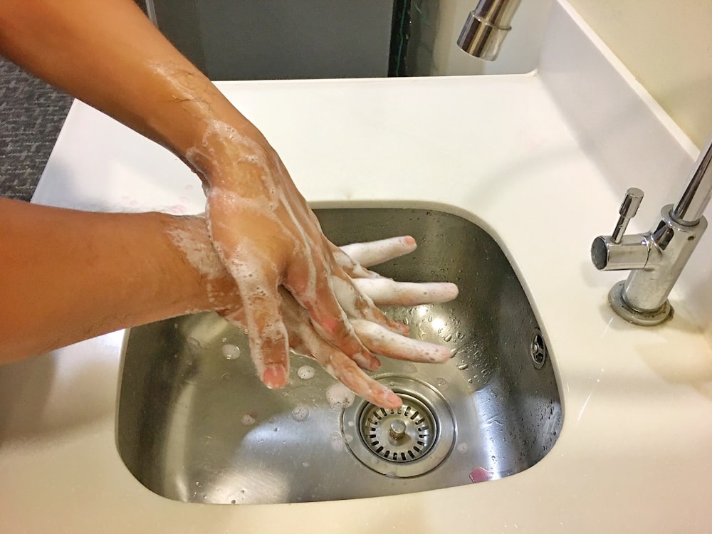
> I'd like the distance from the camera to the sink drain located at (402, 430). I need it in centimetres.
about 77.9 cm
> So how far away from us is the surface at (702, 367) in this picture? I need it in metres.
about 0.624 m
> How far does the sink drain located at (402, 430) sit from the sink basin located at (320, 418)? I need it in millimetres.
about 80 mm
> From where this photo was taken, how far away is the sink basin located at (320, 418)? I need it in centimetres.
about 78.2 cm
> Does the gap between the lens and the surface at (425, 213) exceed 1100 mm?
no
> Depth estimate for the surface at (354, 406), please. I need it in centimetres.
about 79.5 cm
